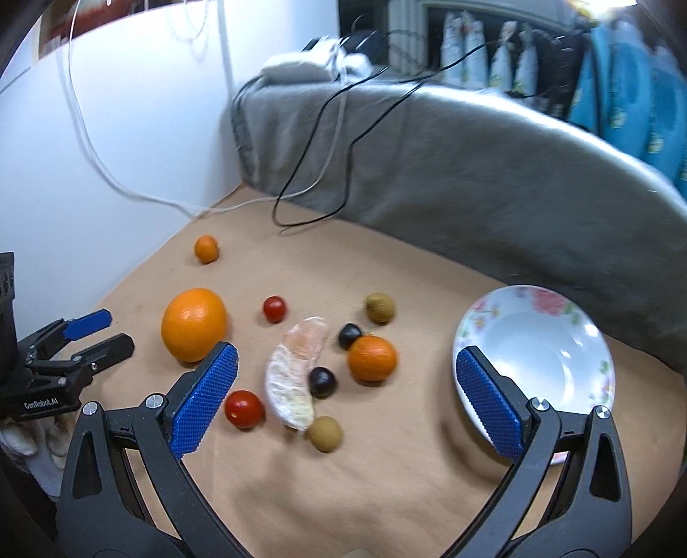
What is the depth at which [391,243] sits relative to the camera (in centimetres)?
33.5

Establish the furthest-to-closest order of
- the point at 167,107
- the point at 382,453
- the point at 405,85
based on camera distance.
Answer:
1. the point at 167,107
2. the point at 405,85
3. the point at 382,453

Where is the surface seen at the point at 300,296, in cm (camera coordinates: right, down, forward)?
(-4.8, 2.7, 27.9)

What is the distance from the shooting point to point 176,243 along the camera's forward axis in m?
0.36

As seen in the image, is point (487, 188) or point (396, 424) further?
point (487, 188)

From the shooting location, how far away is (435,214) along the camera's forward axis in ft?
0.93

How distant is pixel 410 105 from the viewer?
0.22 m

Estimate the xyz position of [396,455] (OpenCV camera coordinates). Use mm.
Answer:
(38, 138, 161)

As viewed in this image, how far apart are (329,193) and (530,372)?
0.33 m

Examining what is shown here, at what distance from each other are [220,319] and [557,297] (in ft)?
1.12

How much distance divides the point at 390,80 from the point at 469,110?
0.360 feet

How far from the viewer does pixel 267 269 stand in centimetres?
31.1

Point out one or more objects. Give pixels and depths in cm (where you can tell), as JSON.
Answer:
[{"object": "tangerine", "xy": [372, 359], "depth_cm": 18.8}, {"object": "peeled pomelo segment", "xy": [294, 378], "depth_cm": 19.8}, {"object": "flowered white plate", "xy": [595, 331]}]

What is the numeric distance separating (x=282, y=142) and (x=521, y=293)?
1.191ft

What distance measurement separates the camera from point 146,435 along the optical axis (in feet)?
0.15

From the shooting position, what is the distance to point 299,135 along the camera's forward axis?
321 mm

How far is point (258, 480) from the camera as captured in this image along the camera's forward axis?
14.6cm

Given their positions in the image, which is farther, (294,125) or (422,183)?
(294,125)
